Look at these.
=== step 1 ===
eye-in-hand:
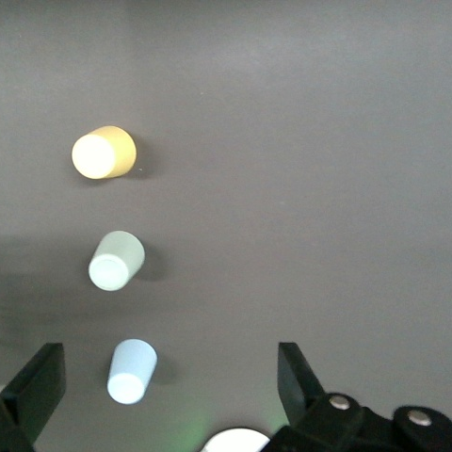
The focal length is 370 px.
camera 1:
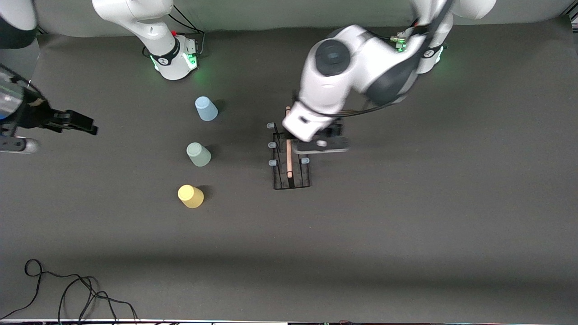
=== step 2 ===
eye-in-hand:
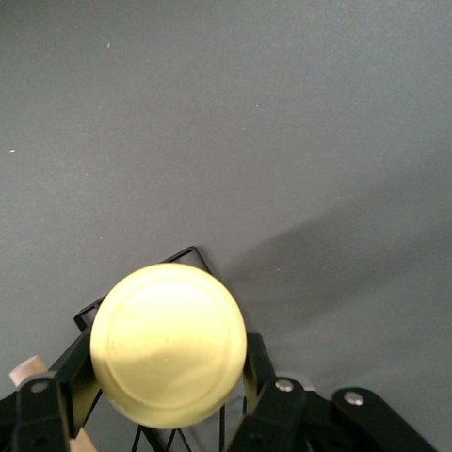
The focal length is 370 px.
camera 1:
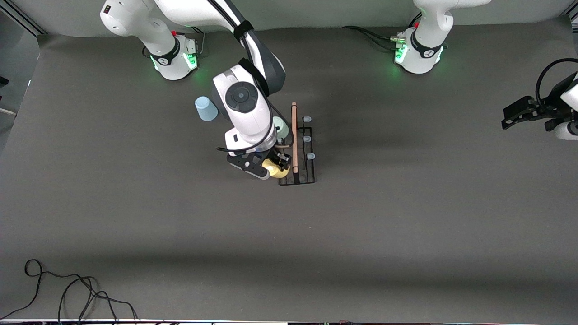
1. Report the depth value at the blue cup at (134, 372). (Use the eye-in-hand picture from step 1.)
Measured from the camera, the blue cup at (134, 372) is 22.0 inches away.
